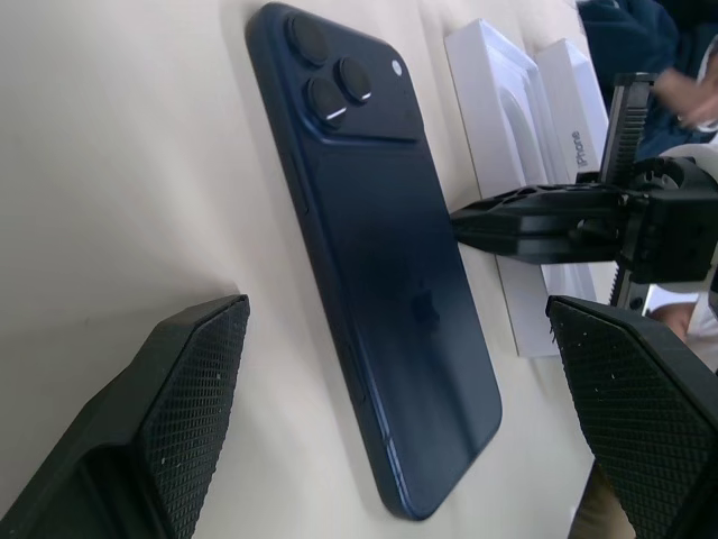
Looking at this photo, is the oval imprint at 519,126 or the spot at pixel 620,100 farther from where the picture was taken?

the oval imprint at 519,126

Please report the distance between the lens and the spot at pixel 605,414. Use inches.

3.1 inches

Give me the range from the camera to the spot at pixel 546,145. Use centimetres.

32.4 centimetres

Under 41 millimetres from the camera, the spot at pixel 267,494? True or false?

false

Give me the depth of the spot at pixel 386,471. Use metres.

0.127 metres

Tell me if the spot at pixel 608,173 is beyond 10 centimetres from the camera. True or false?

true

